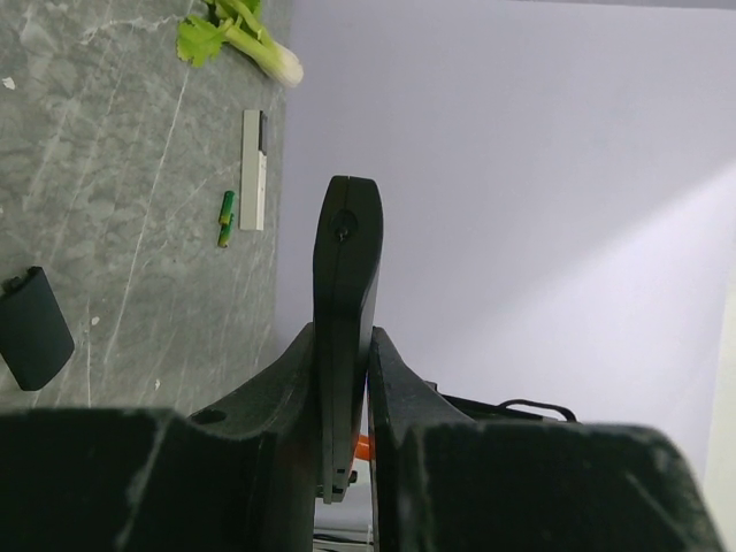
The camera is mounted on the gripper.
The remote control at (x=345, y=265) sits 86 mm from the camera.
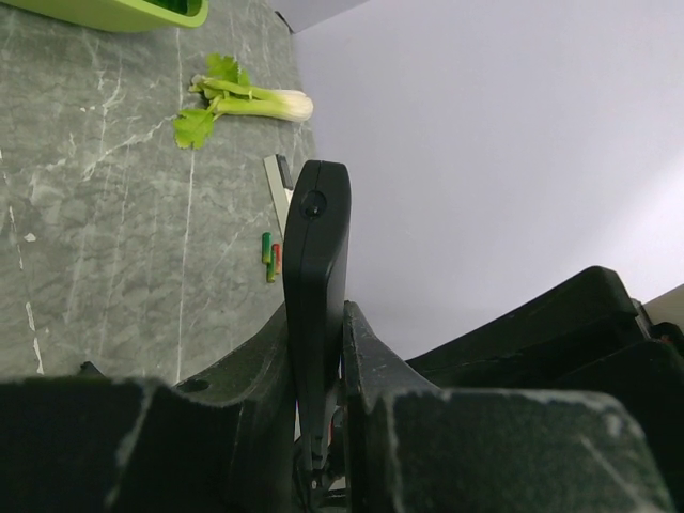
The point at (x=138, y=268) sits 347 mm from the camera.
